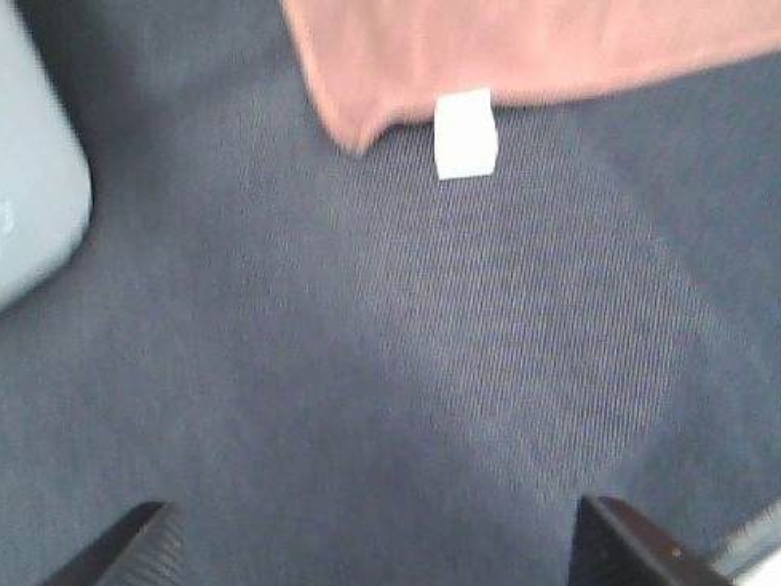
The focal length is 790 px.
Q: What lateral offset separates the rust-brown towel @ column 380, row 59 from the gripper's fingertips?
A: 0.7 centimeters right
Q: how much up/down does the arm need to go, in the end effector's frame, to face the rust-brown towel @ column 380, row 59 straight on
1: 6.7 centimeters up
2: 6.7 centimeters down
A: 1
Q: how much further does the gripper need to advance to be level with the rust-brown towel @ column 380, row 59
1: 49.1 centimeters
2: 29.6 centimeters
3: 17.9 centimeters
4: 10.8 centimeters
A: 2
